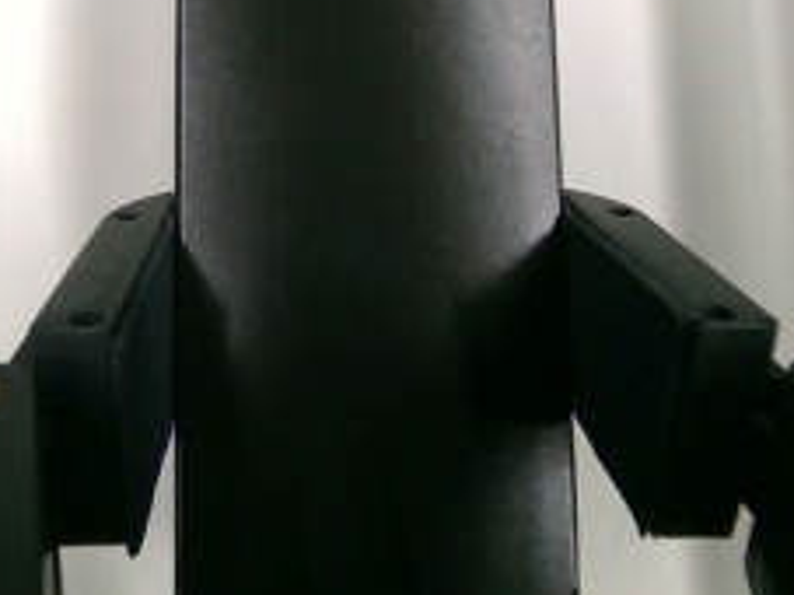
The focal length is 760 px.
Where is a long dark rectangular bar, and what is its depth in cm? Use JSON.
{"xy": [372, 404], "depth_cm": 8.6}
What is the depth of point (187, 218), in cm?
9.1
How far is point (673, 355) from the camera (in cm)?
6.8
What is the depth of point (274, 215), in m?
0.090
